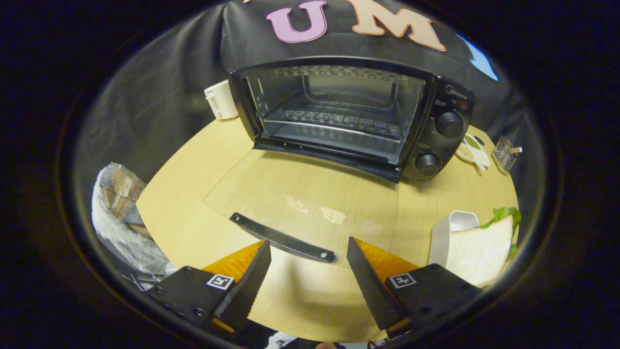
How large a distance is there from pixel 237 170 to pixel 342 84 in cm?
35.0

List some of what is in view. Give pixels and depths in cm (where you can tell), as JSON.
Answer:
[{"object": "round wooden worktop", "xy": [204, 165], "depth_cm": 31.7}, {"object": "white appliance", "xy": [220, 99], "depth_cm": 37.3}, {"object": "black toaster oven", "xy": [348, 117]}, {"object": "wire holder", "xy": [503, 152]}, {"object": "white container", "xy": [448, 232]}]

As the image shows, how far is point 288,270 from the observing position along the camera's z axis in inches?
6.99

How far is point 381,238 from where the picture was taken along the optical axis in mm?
189

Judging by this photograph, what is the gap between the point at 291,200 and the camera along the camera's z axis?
239 mm

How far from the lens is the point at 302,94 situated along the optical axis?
0.353m

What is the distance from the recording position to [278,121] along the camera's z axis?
260 millimetres

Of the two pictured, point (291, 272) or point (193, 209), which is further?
point (193, 209)

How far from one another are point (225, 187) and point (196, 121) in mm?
649

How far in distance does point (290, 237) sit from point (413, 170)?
0.661ft

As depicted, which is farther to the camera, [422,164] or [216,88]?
[216,88]

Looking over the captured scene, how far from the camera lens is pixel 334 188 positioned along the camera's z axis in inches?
9.56

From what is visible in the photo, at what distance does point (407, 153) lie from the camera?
7.08 inches

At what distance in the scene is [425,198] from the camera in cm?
21.1

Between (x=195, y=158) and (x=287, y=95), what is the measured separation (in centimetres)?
30.1

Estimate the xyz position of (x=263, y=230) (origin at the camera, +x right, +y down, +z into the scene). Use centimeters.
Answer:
(-6.8, 7.8, 19.8)

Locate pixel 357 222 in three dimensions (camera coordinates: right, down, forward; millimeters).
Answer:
(61, 66, 207)

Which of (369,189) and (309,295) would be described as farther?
(369,189)
